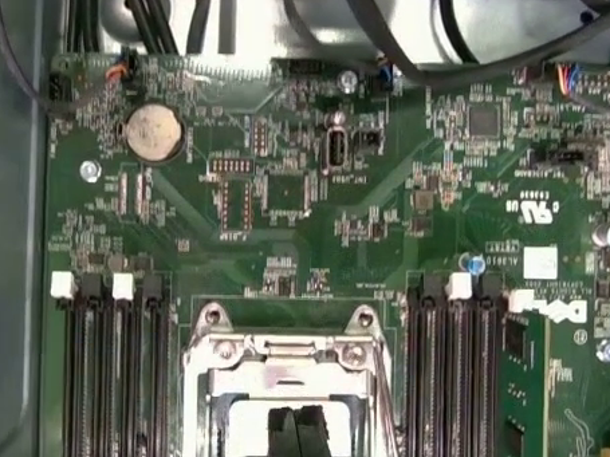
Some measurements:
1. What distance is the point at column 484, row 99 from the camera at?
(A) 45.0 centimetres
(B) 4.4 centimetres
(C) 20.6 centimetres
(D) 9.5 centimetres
(C) 20.6 centimetres
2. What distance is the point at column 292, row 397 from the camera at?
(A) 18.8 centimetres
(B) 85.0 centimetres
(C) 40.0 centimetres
(A) 18.8 centimetres
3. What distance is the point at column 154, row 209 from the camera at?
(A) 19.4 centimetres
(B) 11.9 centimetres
(A) 19.4 centimetres
